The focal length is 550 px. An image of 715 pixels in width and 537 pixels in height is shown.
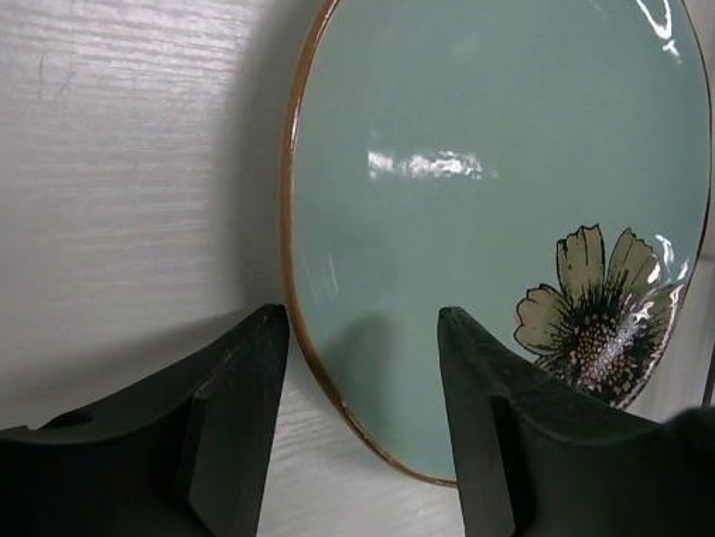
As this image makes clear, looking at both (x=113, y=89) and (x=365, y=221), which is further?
(x=365, y=221)

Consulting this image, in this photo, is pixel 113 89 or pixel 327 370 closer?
pixel 113 89

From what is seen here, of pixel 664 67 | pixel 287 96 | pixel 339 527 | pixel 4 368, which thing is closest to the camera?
pixel 4 368

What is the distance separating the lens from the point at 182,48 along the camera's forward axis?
0.404ft

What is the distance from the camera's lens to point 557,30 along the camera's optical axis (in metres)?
0.179

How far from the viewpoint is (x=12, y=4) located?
0.347 feet

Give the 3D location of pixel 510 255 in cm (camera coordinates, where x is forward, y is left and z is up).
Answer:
(18.5, -5.2, 0.5)

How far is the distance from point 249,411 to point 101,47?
81mm

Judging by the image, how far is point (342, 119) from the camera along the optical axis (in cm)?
14.0

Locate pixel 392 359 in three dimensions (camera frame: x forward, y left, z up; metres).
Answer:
(0.163, -0.010, -0.027)

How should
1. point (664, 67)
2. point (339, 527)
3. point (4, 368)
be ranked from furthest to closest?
point (664, 67)
point (339, 527)
point (4, 368)

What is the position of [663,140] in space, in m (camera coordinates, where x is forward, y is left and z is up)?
(0.215, -0.123, 0.052)

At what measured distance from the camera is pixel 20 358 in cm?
11.7

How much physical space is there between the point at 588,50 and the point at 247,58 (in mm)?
124

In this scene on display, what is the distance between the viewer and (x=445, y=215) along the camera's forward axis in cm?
16.7

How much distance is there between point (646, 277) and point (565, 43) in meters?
0.101

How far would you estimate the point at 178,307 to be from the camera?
13.3cm

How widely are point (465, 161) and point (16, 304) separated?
0.123 metres

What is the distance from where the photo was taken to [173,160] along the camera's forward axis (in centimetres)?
12.6

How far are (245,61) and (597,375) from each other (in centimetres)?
17.1

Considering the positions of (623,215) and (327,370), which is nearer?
(327,370)

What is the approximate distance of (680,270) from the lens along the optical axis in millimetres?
226

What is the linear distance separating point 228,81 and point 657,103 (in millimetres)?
170
